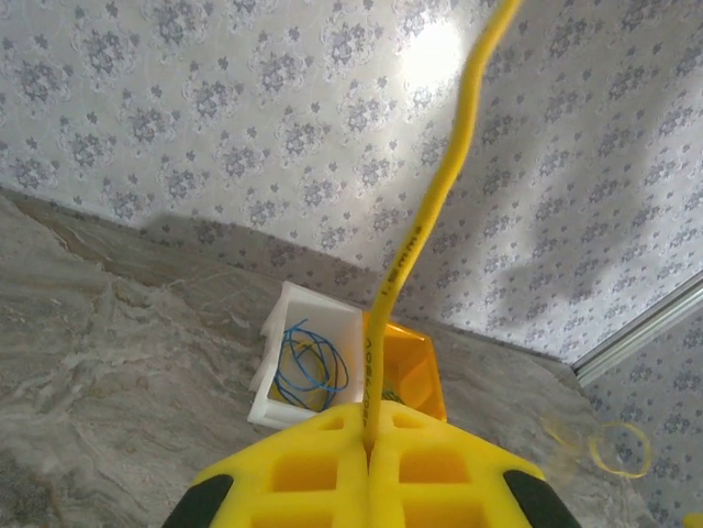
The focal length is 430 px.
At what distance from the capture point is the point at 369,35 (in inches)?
19.19

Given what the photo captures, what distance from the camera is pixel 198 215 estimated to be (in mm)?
620

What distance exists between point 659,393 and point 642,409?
0.05 m

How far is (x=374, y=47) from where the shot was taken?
497 mm

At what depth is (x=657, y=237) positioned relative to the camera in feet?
2.52

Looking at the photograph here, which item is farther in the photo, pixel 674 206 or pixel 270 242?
pixel 674 206

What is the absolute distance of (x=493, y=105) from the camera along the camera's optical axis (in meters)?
0.56

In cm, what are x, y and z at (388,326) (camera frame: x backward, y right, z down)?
(-63.3, 4.6, 9.0)

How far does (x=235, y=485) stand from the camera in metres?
0.06

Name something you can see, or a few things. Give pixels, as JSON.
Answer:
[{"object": "strand", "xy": [431, 204]}]

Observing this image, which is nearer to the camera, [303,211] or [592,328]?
[303,211]

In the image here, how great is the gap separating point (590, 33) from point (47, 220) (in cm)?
71.9

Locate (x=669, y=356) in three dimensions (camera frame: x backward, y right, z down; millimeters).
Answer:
(-880, 646, 190)

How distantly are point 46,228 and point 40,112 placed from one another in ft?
0.46

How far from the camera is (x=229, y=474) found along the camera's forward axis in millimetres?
64

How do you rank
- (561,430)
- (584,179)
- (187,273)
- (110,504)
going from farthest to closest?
(561,430), (584,179), (187,273), (110,504)

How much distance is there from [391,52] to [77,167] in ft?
1.39

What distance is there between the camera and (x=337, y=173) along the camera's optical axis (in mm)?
603
